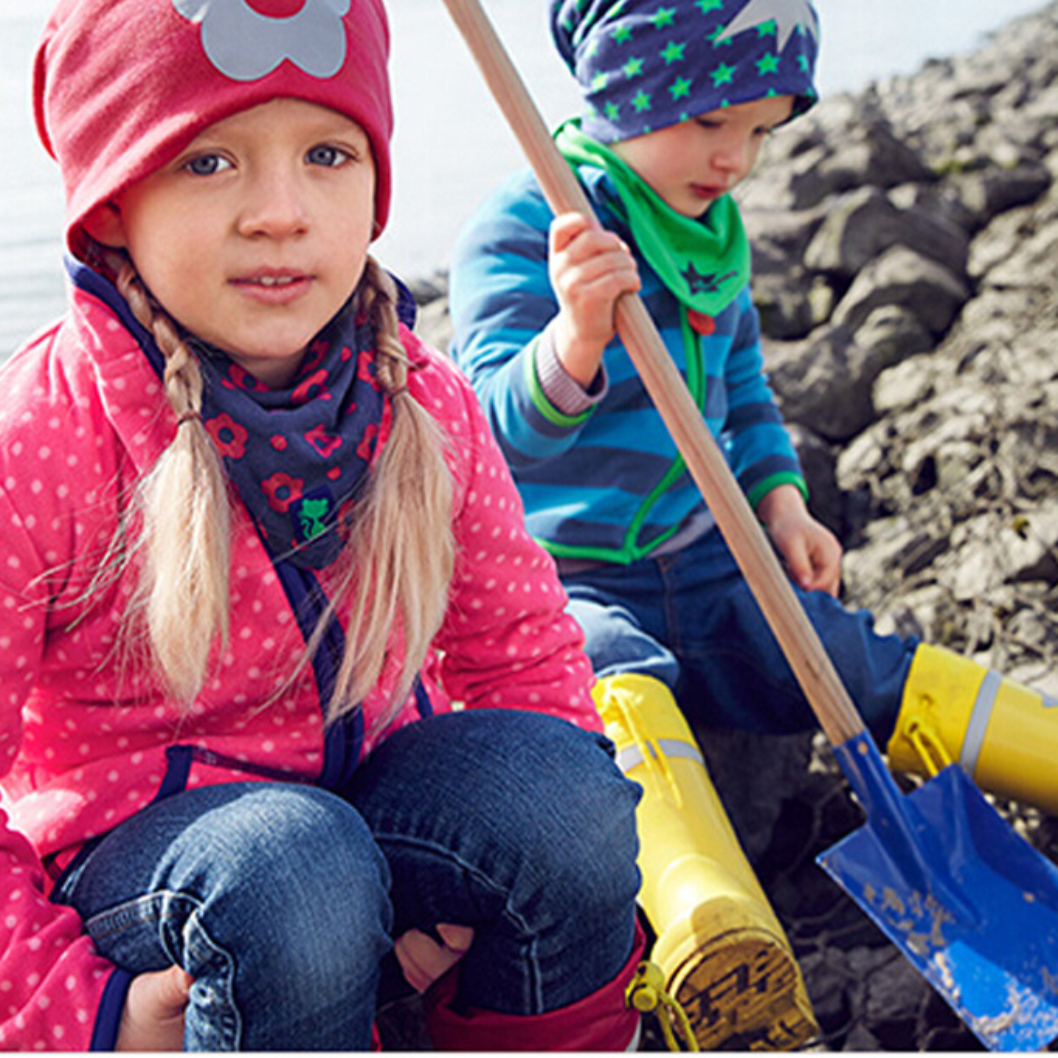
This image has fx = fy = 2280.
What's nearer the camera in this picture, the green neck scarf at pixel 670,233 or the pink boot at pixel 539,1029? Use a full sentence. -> Of the pink boot at pixel 539,1029 and the green neck scarf at pixel 670,233, the one nearer the lens is the pink boot.
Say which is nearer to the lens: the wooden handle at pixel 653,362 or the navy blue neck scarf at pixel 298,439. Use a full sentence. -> Depth-wise, of the wooden handle at pixel 653,362 and the navy blue neck scarf at pixel 298,439, the nearer is the navy blue neck scarf.
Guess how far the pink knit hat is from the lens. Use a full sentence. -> In this image, the depth of the pink knit hat is roughly 1.24 meters.
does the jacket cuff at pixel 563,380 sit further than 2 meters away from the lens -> no
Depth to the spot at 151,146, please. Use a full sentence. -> Along the camera's viewing axis, the spot at 151,146 is 1.24 meters out.
